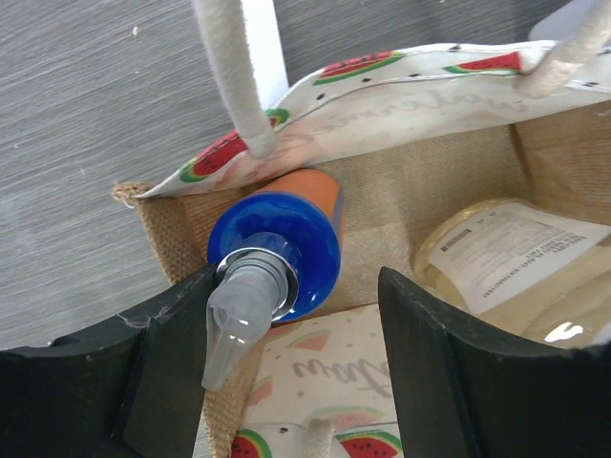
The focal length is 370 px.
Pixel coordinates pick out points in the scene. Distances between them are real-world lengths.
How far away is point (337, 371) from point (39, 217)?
26.3 cm

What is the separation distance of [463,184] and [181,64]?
0.22m

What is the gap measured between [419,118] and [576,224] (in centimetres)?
9.5

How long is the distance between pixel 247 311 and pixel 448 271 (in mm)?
148

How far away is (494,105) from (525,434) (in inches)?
6.85

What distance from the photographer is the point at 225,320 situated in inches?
4.14

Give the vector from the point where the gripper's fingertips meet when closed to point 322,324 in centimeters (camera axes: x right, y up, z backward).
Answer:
(1.4, -5.2, -12.3)

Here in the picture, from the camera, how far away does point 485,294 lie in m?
0.17

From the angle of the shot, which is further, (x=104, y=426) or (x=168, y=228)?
(x=168, y=228)

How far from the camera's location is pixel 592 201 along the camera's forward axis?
0.654 feet

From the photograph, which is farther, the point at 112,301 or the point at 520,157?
the point at 112,301

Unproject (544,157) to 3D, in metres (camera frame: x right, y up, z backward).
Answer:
(0.148, 0.045, -0.229)

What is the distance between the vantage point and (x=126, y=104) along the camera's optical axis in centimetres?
27.6

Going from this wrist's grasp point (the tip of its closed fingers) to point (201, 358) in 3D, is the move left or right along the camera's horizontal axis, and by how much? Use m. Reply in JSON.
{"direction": "left", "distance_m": 0.031}

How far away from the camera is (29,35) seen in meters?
0.27

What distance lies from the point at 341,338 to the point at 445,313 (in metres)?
0.17

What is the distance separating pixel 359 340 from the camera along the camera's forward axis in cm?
24.9

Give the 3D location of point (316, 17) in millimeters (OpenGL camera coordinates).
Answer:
(7, 147, -256)

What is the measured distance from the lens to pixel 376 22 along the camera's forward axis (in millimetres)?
254

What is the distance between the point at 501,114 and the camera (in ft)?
0.67

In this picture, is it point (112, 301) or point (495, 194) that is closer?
point (495, 194)

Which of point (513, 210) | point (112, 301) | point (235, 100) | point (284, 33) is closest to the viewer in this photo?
point (235, 100)

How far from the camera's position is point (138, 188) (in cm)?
13.4

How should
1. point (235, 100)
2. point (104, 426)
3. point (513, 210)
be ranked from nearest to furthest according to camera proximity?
point (104, 426) → point (235, 100) → point (513, 210)

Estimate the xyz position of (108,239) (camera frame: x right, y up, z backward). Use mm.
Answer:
(-158, -7, -298)

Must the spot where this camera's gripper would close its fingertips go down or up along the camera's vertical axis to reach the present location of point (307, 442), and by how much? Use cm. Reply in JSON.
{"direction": "down", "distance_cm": 7.9}

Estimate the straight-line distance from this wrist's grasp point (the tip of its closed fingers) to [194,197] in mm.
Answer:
63
